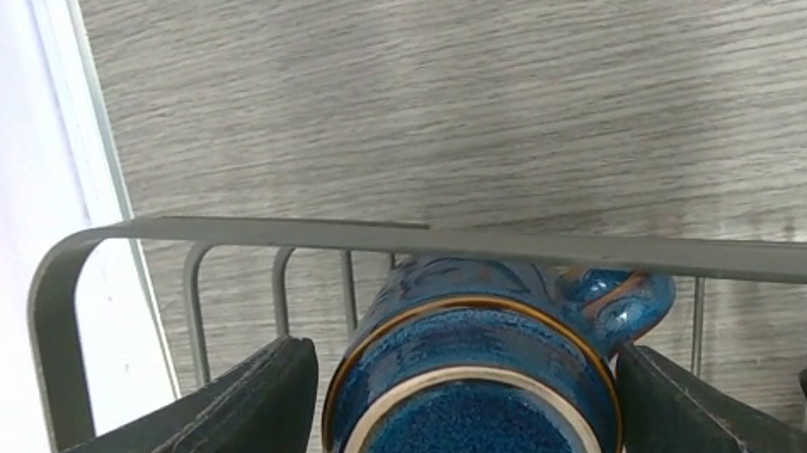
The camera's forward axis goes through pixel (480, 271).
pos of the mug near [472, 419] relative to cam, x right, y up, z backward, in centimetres (-0.1, -2.6, -11.7)
